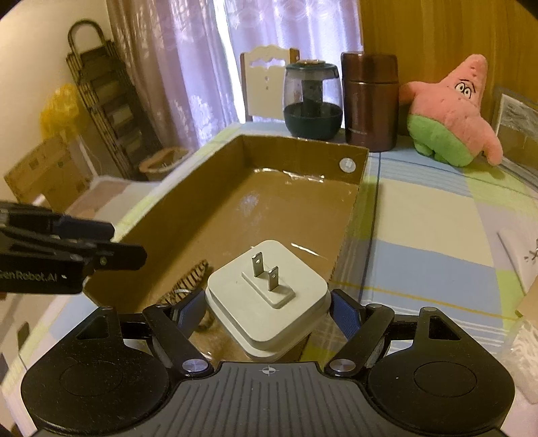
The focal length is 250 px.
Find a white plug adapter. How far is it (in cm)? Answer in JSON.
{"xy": [269, 299], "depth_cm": 11.6}
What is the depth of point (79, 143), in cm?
133.8
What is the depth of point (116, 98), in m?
1.57
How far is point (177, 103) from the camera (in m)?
1.59
